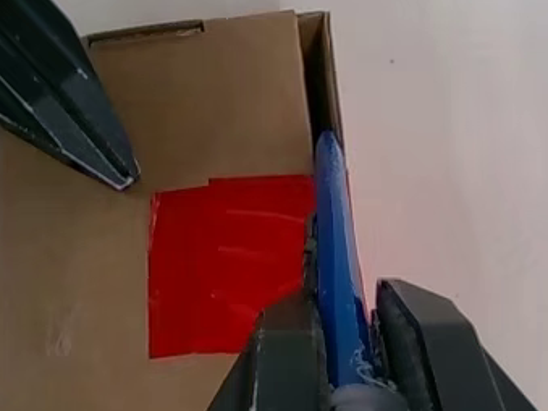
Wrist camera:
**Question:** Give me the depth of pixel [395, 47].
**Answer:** 10.1 inches

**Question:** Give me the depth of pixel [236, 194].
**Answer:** 6.0 inches

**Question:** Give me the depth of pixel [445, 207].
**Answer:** 9.2 inches

